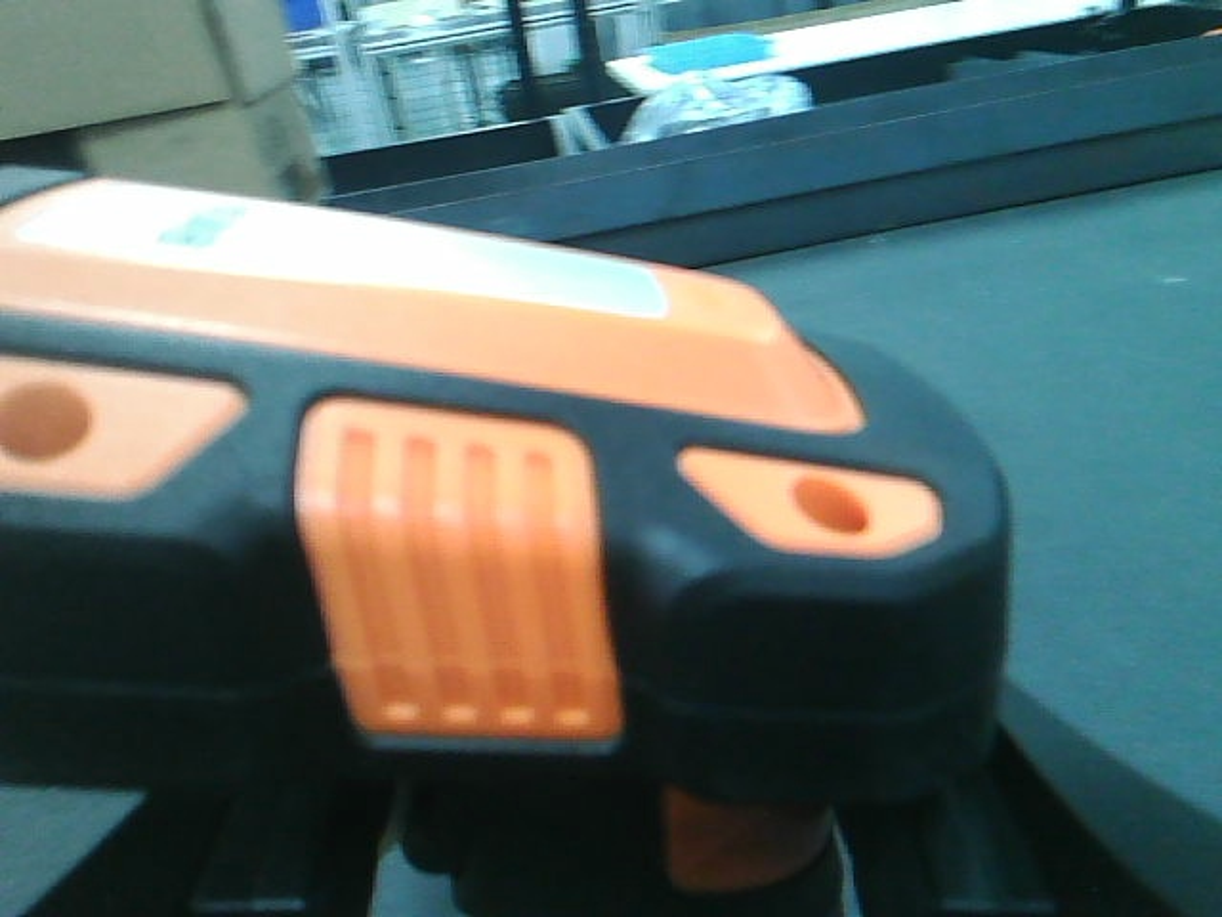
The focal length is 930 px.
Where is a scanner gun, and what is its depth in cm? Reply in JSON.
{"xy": [480, 518], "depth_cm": 6.2}
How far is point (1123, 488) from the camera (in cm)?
39.7
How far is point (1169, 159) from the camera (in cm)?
74.4
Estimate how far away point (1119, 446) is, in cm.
42.7
